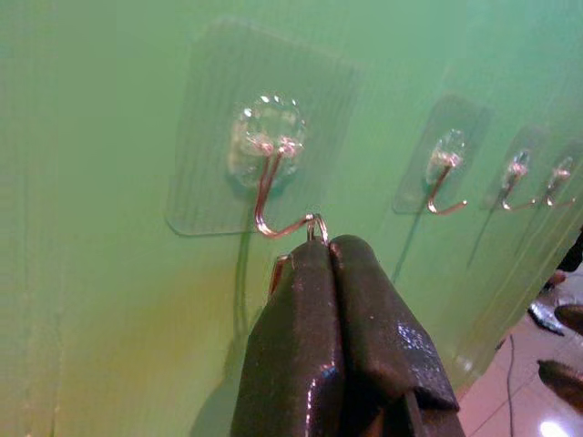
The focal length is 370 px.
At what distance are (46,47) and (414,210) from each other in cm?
16.8

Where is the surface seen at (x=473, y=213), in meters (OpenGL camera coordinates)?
(0.118, 0.004, -0.242)

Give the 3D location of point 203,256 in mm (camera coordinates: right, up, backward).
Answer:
(-31, -13, -126)

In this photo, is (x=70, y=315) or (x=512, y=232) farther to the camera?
(x=512, y=232)

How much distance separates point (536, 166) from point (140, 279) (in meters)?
0.28

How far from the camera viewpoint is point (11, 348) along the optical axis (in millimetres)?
102

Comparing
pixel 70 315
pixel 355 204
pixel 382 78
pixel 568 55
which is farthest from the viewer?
pixel 568 55

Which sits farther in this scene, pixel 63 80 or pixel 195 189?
pixel 195 189

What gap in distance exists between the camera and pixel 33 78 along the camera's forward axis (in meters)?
0.08

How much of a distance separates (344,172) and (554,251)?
441mm

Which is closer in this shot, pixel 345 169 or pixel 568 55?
pixel 345 169

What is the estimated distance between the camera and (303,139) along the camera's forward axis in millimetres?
128

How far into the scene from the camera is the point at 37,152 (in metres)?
0.08

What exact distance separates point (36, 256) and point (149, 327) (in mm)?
46

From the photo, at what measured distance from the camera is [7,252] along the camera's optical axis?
0.295 feet

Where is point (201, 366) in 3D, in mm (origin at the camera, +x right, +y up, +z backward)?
(-39, -61, -153)

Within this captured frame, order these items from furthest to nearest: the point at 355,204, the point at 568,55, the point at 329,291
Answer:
the point at 568,55
the point at 355,204
the point at 329,291

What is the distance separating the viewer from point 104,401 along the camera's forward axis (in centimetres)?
13.1

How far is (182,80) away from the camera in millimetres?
95

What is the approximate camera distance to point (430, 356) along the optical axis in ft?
0.21

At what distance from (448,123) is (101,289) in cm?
16.1

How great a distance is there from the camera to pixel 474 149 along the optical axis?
201 mm

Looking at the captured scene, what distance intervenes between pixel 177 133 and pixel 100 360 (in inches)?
3.16
